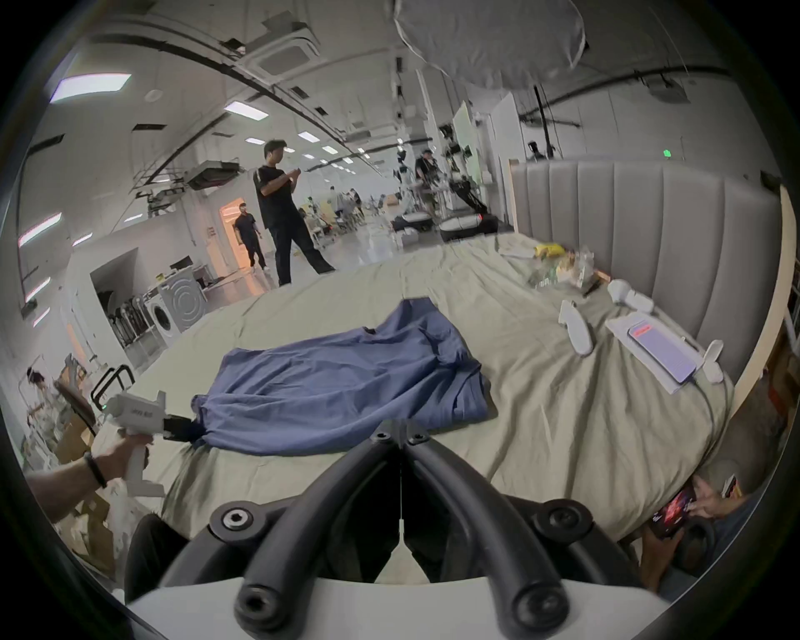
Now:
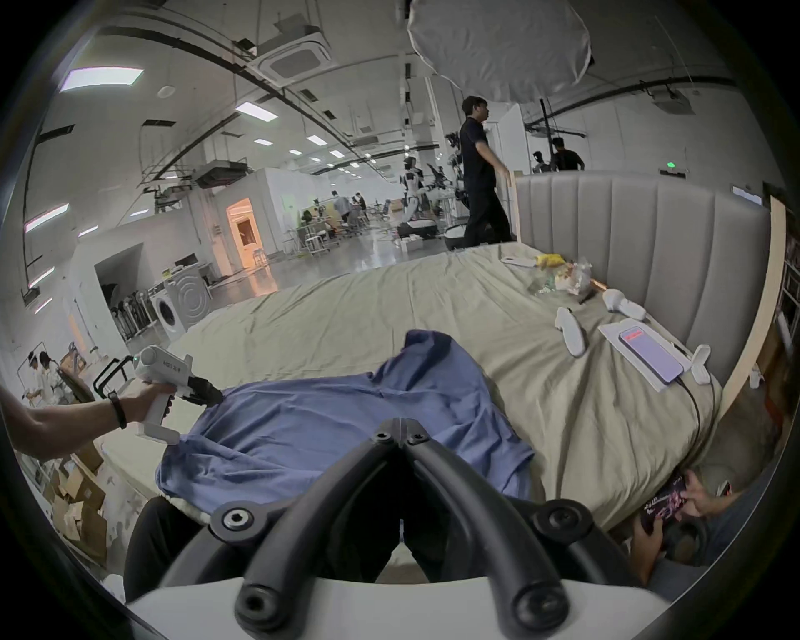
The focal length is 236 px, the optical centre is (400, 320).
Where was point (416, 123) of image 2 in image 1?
[409, 116]
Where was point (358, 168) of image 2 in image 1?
[352, 164]
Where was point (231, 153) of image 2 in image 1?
[223, 154]
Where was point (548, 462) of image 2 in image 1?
[555, 478]
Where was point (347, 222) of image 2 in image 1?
[342, 218]
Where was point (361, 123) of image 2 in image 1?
[353, 119]
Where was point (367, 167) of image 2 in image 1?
[360, 162]
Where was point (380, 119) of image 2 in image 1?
[372, 114]
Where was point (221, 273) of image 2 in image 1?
[217, 274]
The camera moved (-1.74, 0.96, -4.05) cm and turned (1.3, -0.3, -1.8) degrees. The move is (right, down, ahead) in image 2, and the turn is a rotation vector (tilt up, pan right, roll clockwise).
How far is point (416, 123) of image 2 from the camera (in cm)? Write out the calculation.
Same point in image 1: (409, 116)
Lens distortion: too large to triangulate
Depth: about 563.2 cm
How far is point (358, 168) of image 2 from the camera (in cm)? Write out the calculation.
Same point in image 1: (352, 164)
Lens distortion: too large to triangulate
Depth: about 630.7 cm
